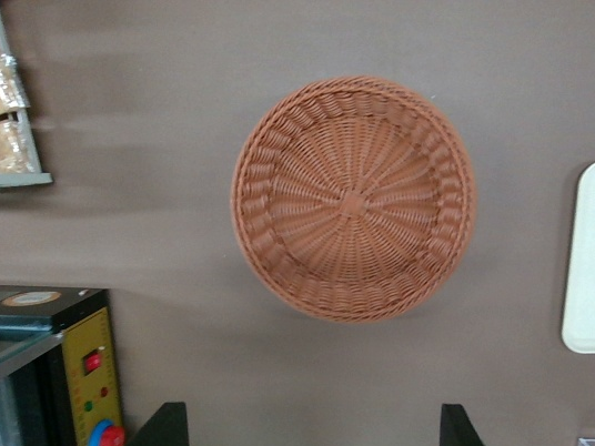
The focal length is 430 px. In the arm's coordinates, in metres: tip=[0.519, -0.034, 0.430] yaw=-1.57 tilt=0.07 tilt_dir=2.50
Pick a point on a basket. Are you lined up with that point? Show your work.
Basket: at (355, 198)
Where the gripper would land: (350, 243)
Offset right in the image: about 0.007 m
Offset up in the image: about 0.059 m
Image right, in the arm's axes = (cos(yaw), sin(yaw)) = (cos(-1.57), sin(-1.57)) = (0.001, -1.000)
Image up, in the arm's axes = (-sin(yaw), cos(yaw)) = (1.000, 0.001)
Move = offset right * image right + offset up * image up = 0.007 * (0.001, -1.000) + 0.059 * (1.000, 0.001) = (0.059, -0.007) m
Goal = tip + move = (0.519, -0.034) + (0.059, -0.007) = (0.578, -0.041) m
Distance to move = sqrt(0.059^2 + (-0.007)^2) = 0.059 m
Lined up (within 0.02 m)? 0.059 >= 0.02, so no
